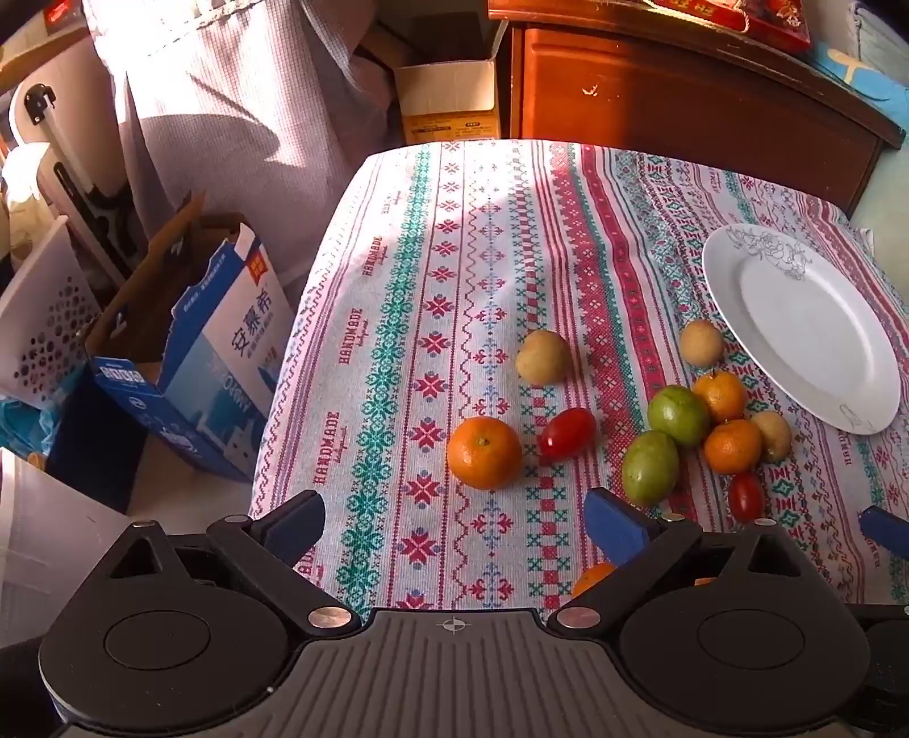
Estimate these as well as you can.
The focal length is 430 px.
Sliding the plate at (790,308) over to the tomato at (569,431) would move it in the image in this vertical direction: down.
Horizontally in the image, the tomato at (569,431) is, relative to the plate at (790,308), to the left.
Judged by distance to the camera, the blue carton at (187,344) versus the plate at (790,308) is farther.
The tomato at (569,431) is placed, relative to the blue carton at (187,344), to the right in this shot.
